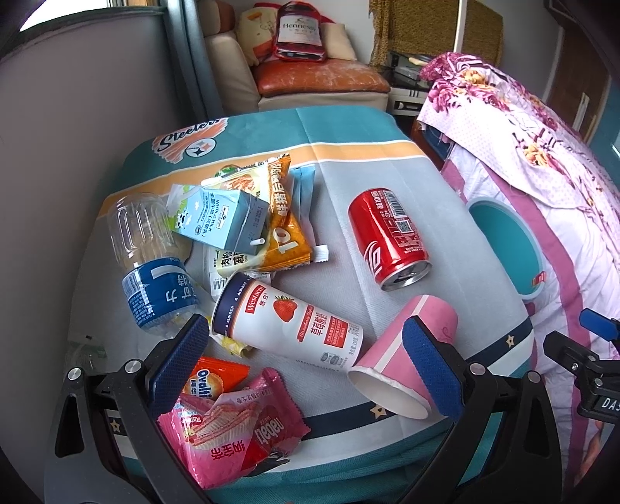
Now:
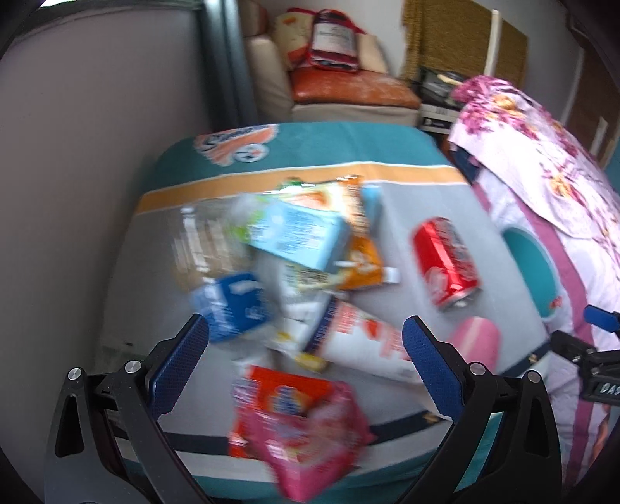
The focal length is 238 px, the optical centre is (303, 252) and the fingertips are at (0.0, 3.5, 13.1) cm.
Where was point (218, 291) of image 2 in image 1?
[142, 277]
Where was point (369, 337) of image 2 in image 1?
[277, 317]
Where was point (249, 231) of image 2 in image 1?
[178, 220]
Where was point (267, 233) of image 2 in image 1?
[186, 219]
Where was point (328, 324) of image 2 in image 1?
[237, 305]
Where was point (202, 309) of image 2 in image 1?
[131, 294]
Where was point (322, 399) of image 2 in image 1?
[241, 384]
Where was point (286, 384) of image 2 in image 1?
[207, 368]
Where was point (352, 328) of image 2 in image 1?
[261, 309]
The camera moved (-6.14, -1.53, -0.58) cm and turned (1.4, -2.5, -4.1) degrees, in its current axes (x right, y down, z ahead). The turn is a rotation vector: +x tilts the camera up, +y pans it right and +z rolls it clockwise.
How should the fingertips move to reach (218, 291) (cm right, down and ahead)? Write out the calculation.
Match in image 1: (142, 277)
Lens distortion: too large to triangulate
Depth ≈ 16.8 cm
Right of the camera ≈ -6.3 cm
Down from the camera ≈ 2.9 cm
Offset = (right, down, depth) - fingertips = (-6.3, 2.9, 16.8) - (0.0, 3.5, 13.1) = (-6.3, -0.6, 3.7) cm
Would closing now pinch that exact spot? no
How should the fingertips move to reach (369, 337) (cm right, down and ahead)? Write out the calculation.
Match in image 1: (277, 317)
Lens distortion: small
Corrected for the turn = (277, 317) rotated by (-1.4, 2.5, 4.1) degrees = (283, 321)
Parallax in x = 283 - 369 = -86 px
Pixels from centre = 283 - 303 = -20 px
Depth = (focal length * move right - pixels from centre * move ahead) / parallax = (238 * (-6.14) - (-20) * (-0.58)) / (-86) = (-1461.32 - 11.6) / (-86) = -1472.92 / (-86) = 17.1 cm
Right of the camera ≈ 5.1 cm
Down from the camera ≈ 6.6 cm
Offset = (right, down, depth) - fingertips = (5.1, 6.6, 17.1) - (0.0, 3.5, 13.1) = (5.1, 3.1, 4.0) cm
Would closing now pinch that exact spot? no
